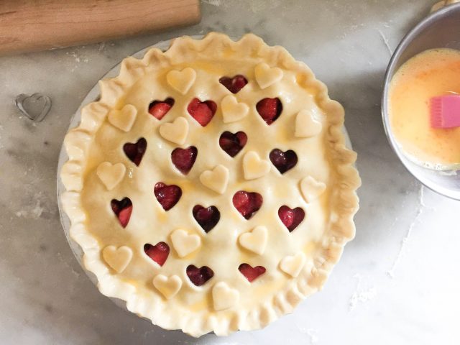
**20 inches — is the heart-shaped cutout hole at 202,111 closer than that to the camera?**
No

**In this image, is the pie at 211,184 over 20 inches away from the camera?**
Yes

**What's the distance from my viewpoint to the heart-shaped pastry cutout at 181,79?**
27.4 inches

